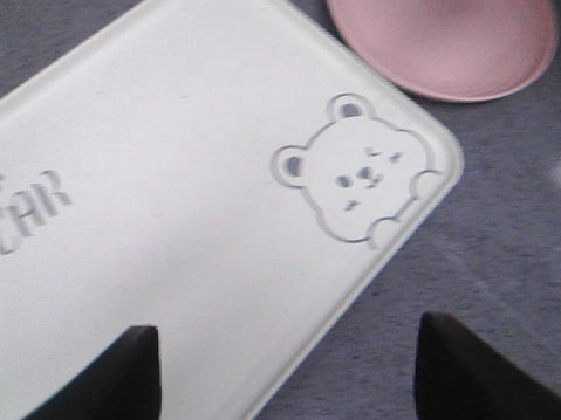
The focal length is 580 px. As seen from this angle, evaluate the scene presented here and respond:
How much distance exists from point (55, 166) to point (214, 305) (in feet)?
0.481

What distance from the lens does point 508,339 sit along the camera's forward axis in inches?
15.97

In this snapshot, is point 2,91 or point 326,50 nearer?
point 2,91

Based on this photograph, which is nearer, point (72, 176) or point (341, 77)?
point (72, 176)

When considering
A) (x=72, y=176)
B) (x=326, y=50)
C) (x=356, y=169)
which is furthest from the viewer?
(x=326, y=50)

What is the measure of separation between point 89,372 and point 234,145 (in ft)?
1.120

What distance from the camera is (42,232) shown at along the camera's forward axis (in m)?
0.384

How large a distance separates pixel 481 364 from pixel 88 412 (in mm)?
61

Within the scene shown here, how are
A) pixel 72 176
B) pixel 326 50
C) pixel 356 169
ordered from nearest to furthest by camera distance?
1. pixel 72 176
2. pixel 356 169
3. pixel 326 50

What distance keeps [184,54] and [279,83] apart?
0.250 feet

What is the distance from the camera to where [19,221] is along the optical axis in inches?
15.16

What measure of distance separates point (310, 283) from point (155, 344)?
0.934 feet

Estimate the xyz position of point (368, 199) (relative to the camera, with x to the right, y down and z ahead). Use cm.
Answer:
(6.5, -0.8, 42.5)

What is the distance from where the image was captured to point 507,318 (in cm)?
41.1

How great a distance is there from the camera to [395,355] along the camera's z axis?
390 mm

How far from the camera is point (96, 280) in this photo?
14.87 inches

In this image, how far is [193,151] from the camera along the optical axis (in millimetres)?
421

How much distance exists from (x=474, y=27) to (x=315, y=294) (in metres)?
0.281

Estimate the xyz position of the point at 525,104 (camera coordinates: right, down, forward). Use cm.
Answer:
(20.3, -8.7, 48.3)

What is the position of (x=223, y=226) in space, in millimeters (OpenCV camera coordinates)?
(-40, 12, 402)

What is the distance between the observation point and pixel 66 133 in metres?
0.412

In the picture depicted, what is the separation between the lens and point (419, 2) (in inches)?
19.84

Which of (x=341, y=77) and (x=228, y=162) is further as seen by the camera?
(x=341, y=77)
